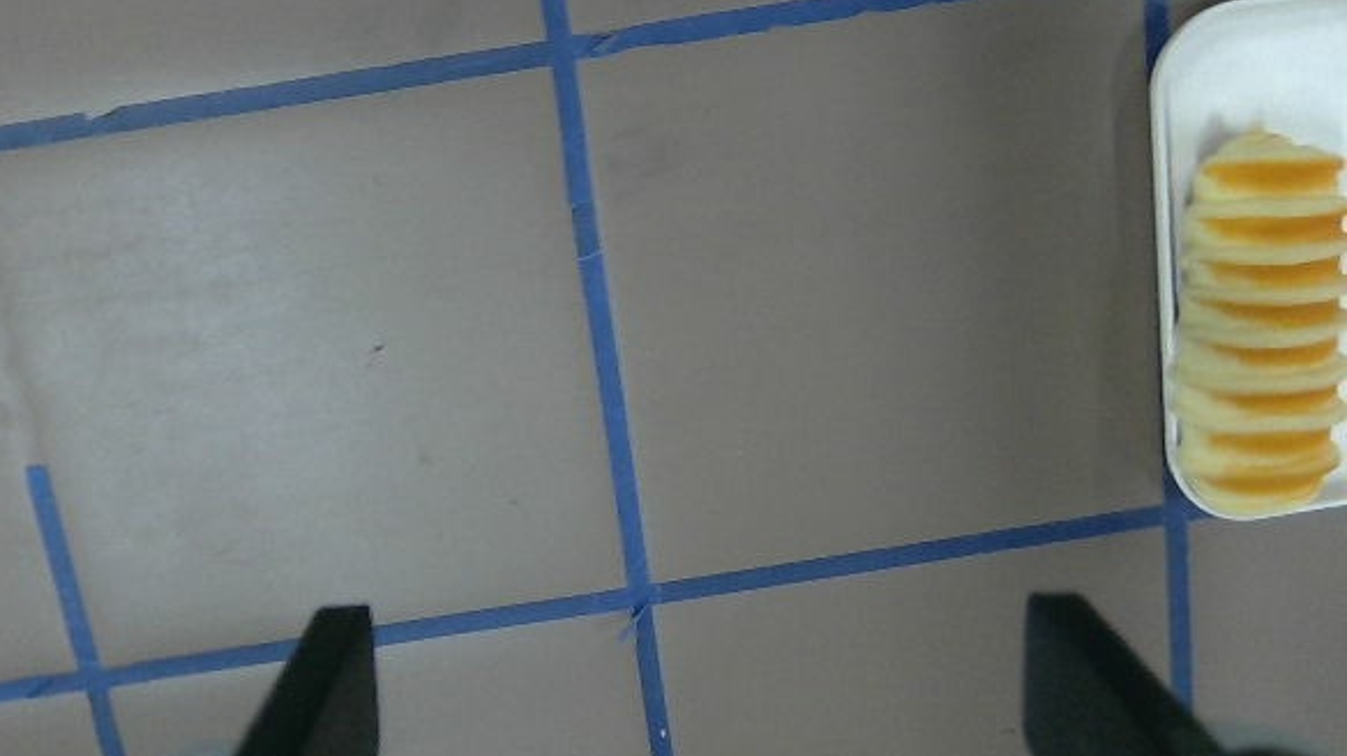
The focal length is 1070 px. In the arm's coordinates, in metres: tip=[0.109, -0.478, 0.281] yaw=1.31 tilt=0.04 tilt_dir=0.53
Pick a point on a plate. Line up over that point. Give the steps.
Plate: at (1258, 63)
Going straight down, the gripper lands at: (630, 292)
Gap right in the image ≈ 0.254 m
Gap up in the image ≈ 0.086 m
Image right, in the arm's axes = (cos(yaw), sin(yaw)) = (cos(1.31), sin(1.31)) = (0.258, 0.966)
Image up, in the arm's axes = (-sin(yaw), cos(yaw)) = (-0.966, 0.258)
Move = gap right * image right + gap up * image up = 0.254 * (0.258, 0.966) + 0.086 * (-0.966, 0.258) = (-0.018, 0.268) m
Target = tip + move = (0.109, -0.478) + (-0.018, 0.268) = (0.091, -0.210) m
Distance to move = sqrt((-0.018)^2 + 0.268^2) = 0.269 m
Lined up before moving (within 0.02 m)? 0.269 >= 0.02, so no
